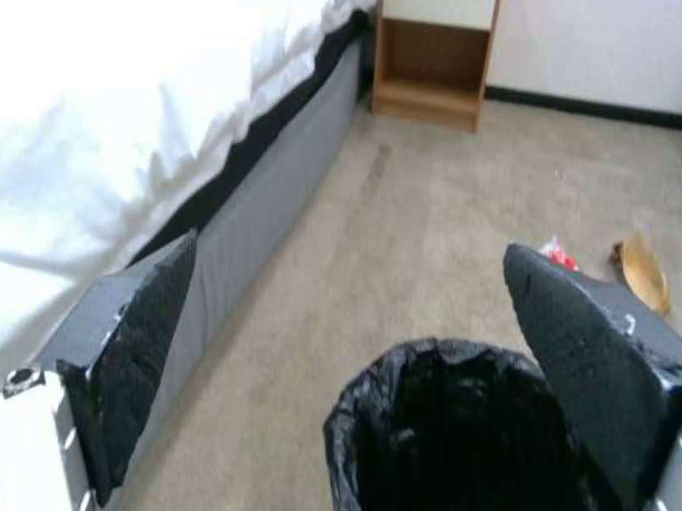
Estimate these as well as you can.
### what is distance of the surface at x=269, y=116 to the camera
87.8 centimeters from the camera.

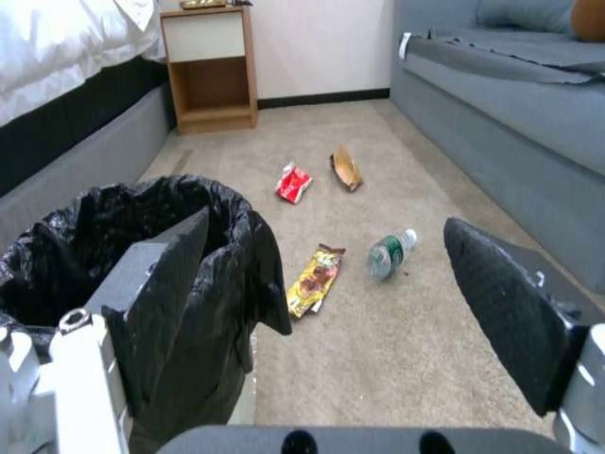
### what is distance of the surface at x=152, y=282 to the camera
9.1 centimeters from the camera.

